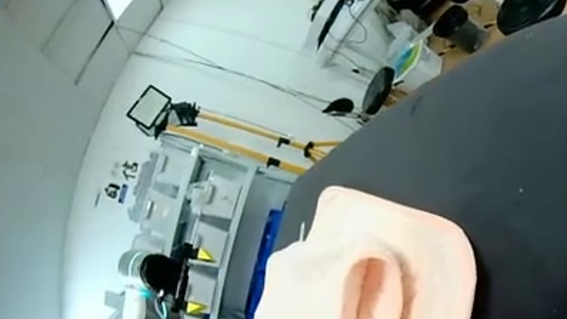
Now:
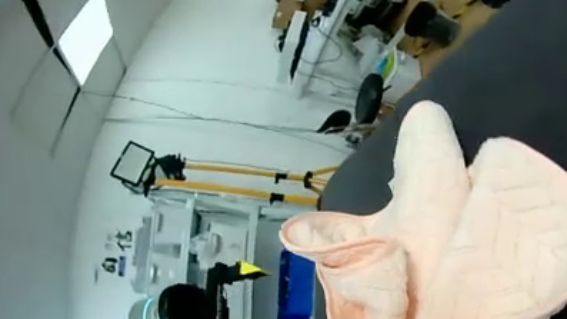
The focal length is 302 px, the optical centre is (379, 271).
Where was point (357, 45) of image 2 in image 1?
[392, 27]
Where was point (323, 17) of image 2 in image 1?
[356, 0]
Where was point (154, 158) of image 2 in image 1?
[171, 103]
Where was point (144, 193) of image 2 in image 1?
[155, 136]
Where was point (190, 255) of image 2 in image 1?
[185, 199]
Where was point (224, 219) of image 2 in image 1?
[224, 171]
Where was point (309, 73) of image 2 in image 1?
[333, 49]
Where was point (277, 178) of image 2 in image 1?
[280, 142]
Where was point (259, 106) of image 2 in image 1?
[281, 67]
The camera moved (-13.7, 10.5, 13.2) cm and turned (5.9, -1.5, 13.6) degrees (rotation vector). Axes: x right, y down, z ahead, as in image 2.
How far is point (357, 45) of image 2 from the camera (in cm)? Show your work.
Match in image 1: (392, 27)
Lens distortion: too large to triangulate
Depth by eye ≈ 226.7 cm
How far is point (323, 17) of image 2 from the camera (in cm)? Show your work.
Match in image 1: (356, 0)
Lens distortion: too large to triangulate
Depth by eye ≈ 143.6 cm
